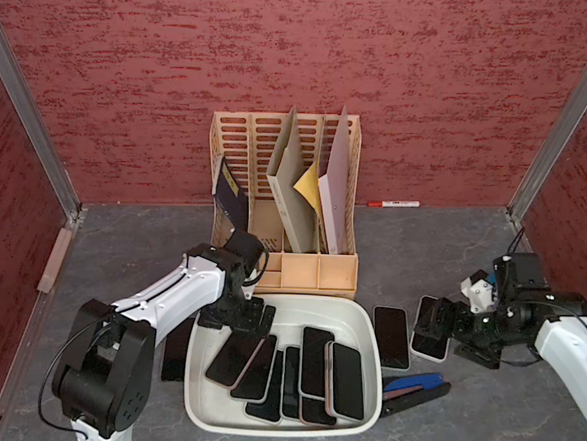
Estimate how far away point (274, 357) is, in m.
0.94
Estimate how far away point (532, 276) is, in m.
0.67
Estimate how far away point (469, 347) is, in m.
0.73
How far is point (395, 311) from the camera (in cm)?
104.4
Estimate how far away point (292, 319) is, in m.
1.01
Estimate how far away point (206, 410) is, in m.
0.89
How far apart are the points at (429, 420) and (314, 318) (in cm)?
29.7
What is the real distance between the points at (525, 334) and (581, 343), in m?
0.08
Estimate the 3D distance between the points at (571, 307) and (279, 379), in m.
0.52
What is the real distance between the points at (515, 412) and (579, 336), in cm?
43.0
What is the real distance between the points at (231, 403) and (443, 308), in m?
0.43
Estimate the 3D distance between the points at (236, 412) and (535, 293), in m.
0.56
